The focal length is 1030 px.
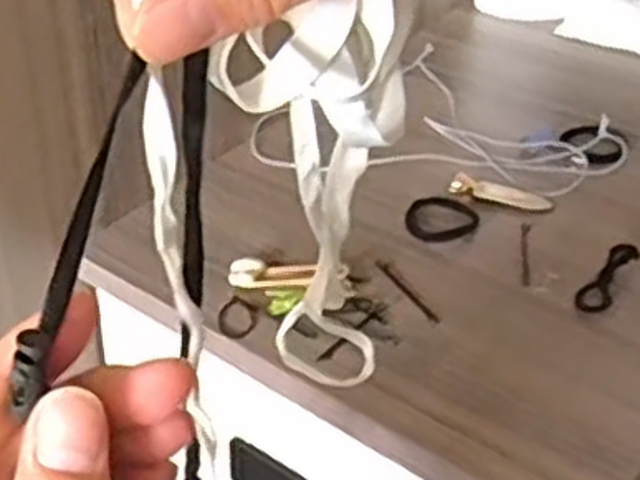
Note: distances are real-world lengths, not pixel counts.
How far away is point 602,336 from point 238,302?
0.574 ft

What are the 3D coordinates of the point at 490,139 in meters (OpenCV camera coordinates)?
(0.102, -0.061, 0.654)

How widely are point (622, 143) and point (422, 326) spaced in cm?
19.9

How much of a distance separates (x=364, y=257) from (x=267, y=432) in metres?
0.106

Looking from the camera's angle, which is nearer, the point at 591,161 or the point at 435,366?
the point at 435,366

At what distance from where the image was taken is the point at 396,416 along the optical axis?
18.28 inches

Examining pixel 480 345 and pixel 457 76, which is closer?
pixel 480 345

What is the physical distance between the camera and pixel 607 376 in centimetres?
49.0

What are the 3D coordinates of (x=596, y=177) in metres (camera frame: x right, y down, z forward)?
(0.157, -0.035, 0.625)

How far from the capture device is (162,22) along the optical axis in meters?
0.250

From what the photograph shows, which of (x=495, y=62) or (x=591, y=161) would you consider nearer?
(x=591, y=161)

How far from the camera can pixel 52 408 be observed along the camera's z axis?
243mm

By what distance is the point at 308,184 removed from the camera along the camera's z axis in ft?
1.143

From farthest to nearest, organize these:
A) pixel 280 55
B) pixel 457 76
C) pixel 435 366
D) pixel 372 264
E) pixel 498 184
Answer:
pixel 457 76, pixel 498 184, pixel 372 264, pixel 435 366, pixel 280 55

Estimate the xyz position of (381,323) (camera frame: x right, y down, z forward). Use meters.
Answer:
(0.029, 0.041, 0.511)

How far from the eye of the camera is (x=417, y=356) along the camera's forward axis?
493 mm

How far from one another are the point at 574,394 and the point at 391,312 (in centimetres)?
9.4

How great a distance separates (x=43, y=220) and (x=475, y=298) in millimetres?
227

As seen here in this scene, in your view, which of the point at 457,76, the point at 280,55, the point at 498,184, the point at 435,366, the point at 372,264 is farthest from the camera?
the point at 457,76

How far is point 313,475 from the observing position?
0.531m

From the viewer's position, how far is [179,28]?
0.252 meters

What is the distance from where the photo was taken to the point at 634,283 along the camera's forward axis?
0.546 m

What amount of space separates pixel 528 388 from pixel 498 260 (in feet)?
0.302
